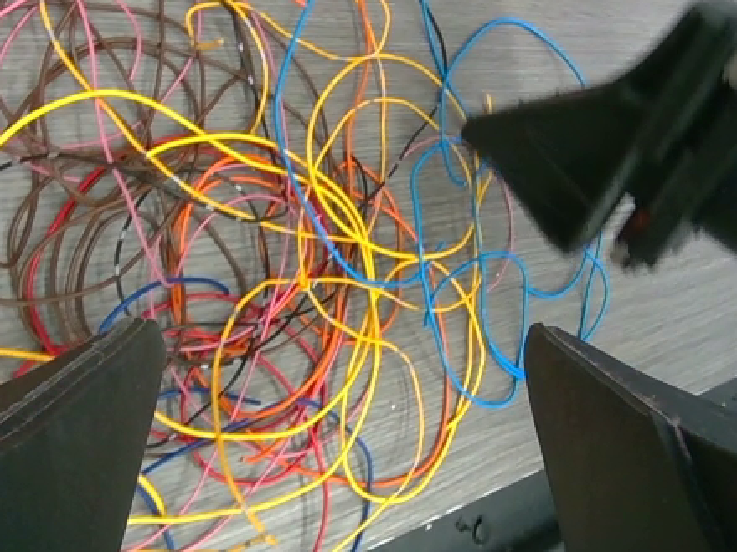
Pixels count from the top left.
Which is at less depth: the spot at x=441, y=335 or the spot at x=640, y=189?

The spot at x=640, y=189

Which is at less depth: the spot at x=665, y=194 or the spot at x=402, y=14?

The spot at x=665, y=194

Which is at less depth: the spot at x=670, y=34 or the spot at x=92, y=479?

The spot at x=92, y=479

How far back from the lens is the spot at x=615, y=489?

Approximately 10.1 centimetres

